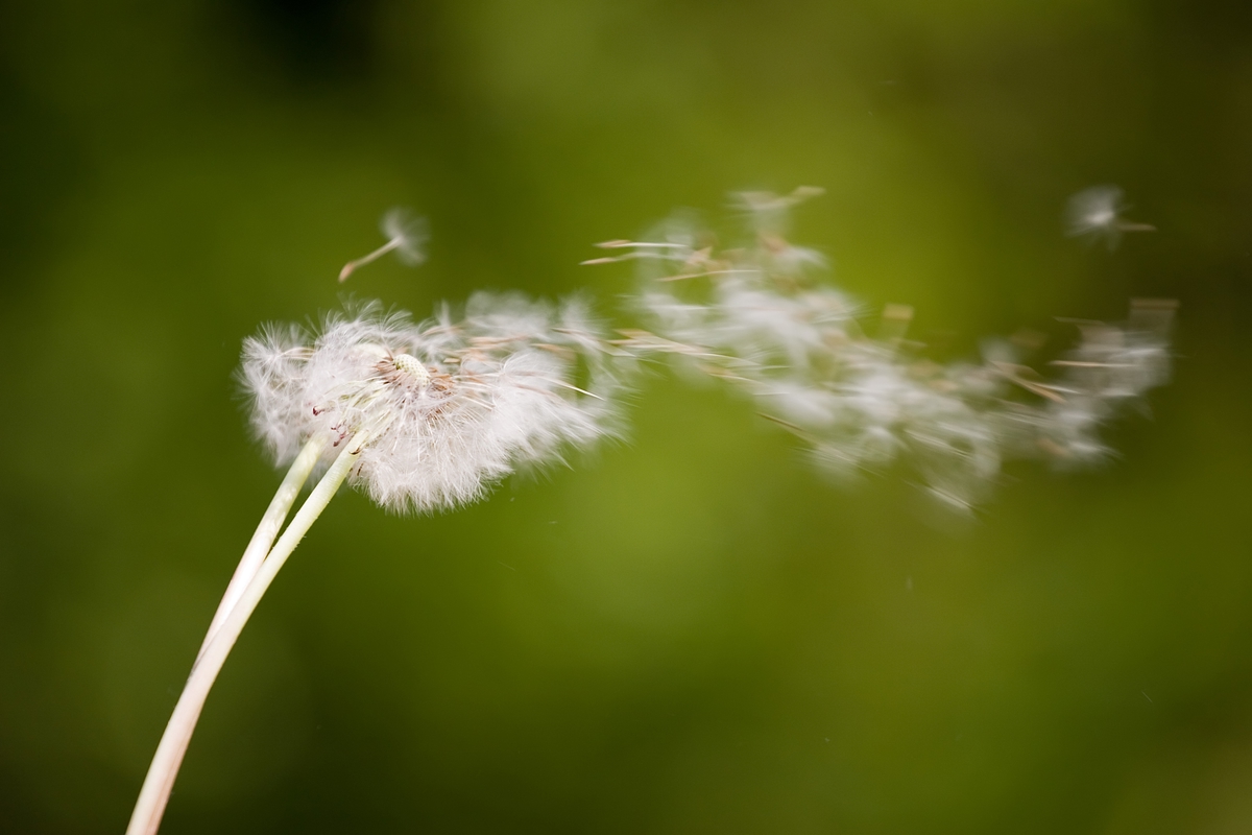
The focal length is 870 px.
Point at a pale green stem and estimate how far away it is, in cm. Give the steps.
Pixel: (265, 531)
Edge pixels: (195, 659), (320, 433)
Size in pixels = sqrt((320 - 195)**2 + (659 - 433)**2) = 258 px
True size ~ 3.1 cm
Depth = focal length * true size / size in pixels = 870 * 3.1 / 258 = 10.5 cm
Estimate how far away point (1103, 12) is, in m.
0.178
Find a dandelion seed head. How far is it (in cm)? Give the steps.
Pixel: (432, 396)
Edge pixels: (251, 400), (620, 384)
Size in pixels = sqrt((620 - 251)**2 + (400 - 384)**2) = 369 px
True size ~ 5.3 cm
Depth = focal length * true size / size in pixels = 870 * 5.3 / 369 = 12.5 cm
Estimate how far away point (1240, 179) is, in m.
0.177
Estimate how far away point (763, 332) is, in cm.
14.8
